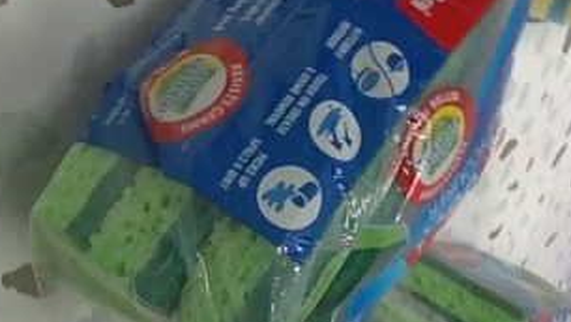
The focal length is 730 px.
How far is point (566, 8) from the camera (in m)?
0.315
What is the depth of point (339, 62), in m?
0.140
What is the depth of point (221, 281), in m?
0.129
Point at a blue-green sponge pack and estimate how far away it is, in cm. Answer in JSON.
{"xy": [253, 182], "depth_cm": 13.2}
